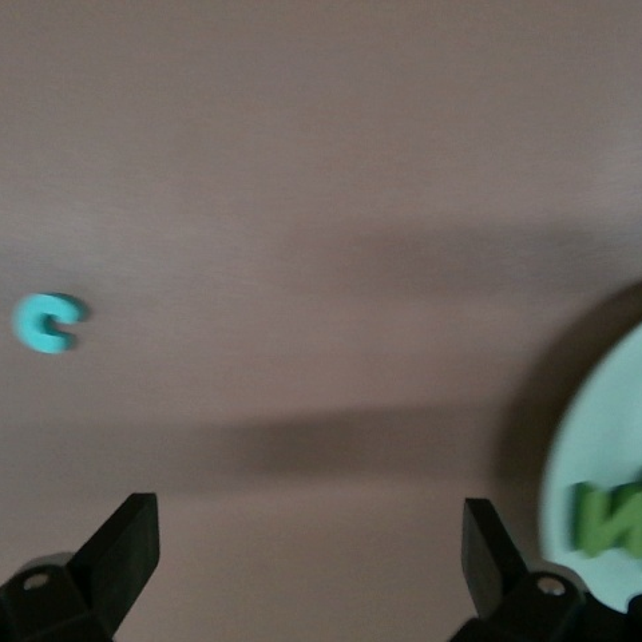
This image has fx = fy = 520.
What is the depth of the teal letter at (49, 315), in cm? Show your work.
Real span: about 2.5 cm
Endpoints: (33, 348), (59, 295)
Span in the image = sqrt((59 - 33)^2 + (348 - 295)^2) = 59 px
Depth = focal length * real span / span in the image = 520 * 2.5 / 59 = 22.0 cm
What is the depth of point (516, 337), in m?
0.225
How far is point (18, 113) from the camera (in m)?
0.211
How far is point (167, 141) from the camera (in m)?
0.213
